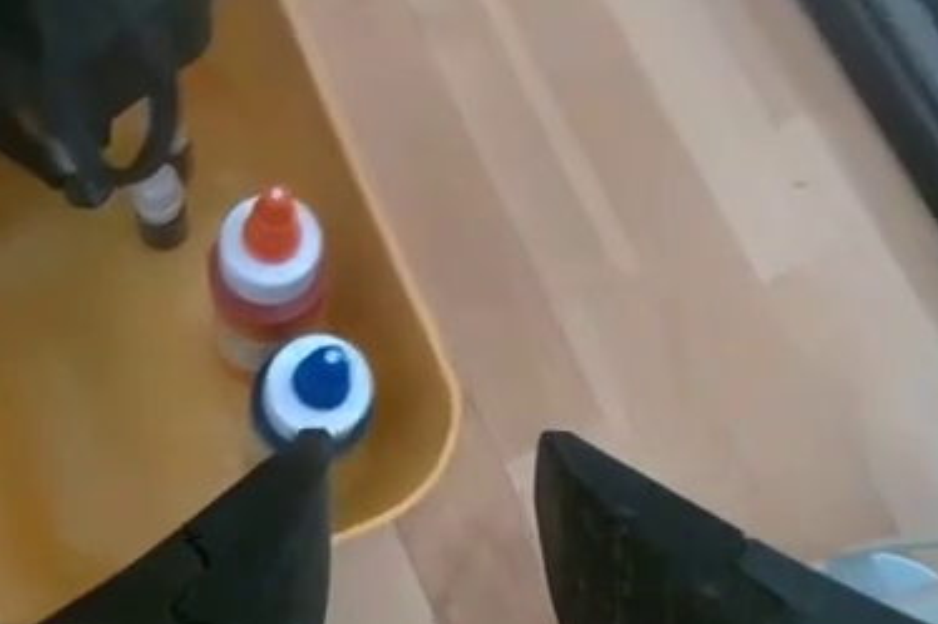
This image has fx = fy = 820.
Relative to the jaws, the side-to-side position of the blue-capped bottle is 0.8 inches to the left.
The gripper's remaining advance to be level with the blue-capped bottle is 3.8 inches.
